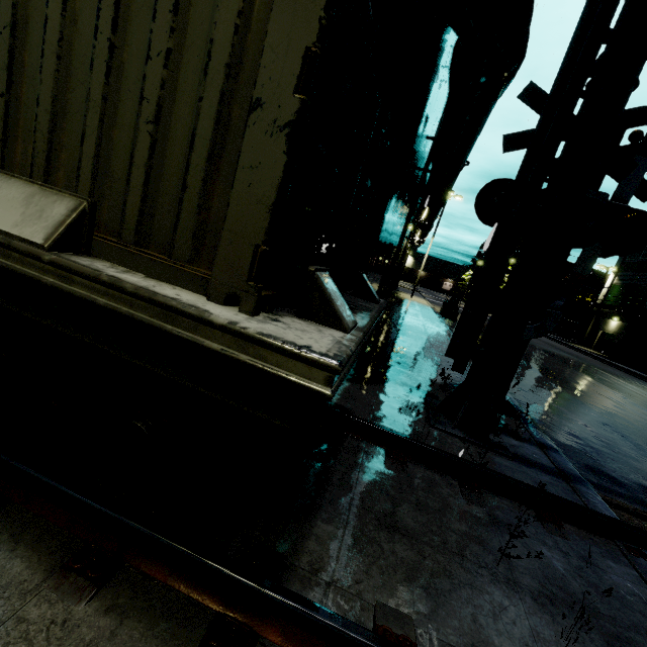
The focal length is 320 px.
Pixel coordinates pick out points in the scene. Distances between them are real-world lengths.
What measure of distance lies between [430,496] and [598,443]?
6112mm

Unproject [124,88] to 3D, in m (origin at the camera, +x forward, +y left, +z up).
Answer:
(1.41, 0.87, 1.03)

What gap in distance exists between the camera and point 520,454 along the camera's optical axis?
4402mm

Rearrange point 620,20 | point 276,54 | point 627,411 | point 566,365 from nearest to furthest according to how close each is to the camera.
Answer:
point 276,54 < point 620,20 < point 627,411 < point 566,365

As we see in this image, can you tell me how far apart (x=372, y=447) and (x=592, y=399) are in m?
11.4

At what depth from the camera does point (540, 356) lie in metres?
18.6

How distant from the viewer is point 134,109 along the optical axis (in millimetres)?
1414

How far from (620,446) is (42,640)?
9467mm

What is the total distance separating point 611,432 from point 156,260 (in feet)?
34.0

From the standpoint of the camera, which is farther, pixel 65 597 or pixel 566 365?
pixel 566 365

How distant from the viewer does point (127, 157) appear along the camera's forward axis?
1.46 metres

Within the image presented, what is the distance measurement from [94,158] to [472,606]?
10.7 ft

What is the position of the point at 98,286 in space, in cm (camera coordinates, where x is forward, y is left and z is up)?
(130, 91, 15)

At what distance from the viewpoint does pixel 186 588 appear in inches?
63.7

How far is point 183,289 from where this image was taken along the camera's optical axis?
1428 mm

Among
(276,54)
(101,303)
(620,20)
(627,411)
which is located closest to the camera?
(276,54)

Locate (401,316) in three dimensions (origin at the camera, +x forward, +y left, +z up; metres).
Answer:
(14.98, -3.63, 0.30)

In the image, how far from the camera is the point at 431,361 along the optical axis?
812 cm

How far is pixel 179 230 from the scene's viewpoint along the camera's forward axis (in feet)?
4.62

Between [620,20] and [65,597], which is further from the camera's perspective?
[620,20]

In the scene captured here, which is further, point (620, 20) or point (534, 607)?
point (620, 20)

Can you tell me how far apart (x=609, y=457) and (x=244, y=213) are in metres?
8.01

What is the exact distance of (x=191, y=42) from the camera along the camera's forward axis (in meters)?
1.31
